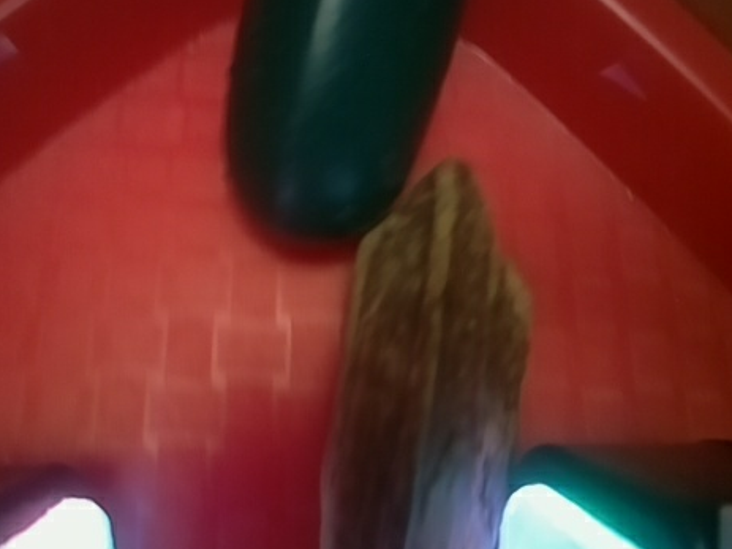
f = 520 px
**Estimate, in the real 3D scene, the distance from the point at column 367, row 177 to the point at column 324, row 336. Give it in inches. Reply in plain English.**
0.8 in

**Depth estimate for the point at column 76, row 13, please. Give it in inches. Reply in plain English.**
Approximately 2.7 in.

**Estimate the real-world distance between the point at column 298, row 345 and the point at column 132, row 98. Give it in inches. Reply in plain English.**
1.6 in or so.

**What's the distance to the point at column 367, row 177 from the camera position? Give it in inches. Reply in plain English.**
Maybe 2.6 in.

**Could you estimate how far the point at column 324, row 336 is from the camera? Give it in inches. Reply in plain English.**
It's roughly 2.7 in from the lens.

